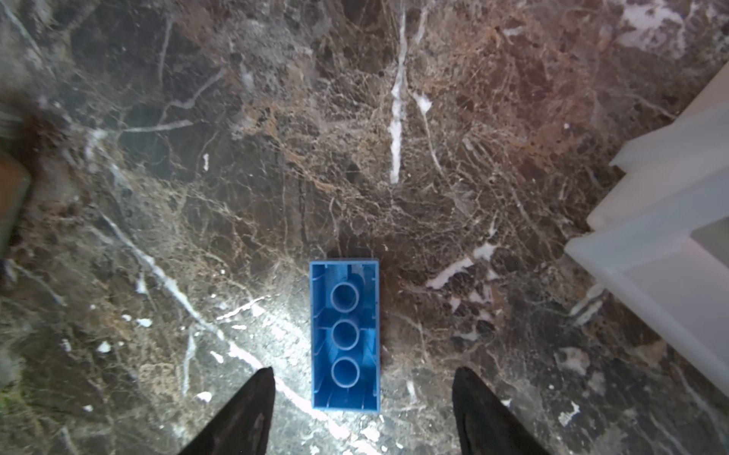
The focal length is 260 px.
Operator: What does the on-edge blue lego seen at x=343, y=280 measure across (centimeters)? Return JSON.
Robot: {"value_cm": 3}
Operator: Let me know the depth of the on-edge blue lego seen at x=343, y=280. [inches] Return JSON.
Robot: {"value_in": 5}
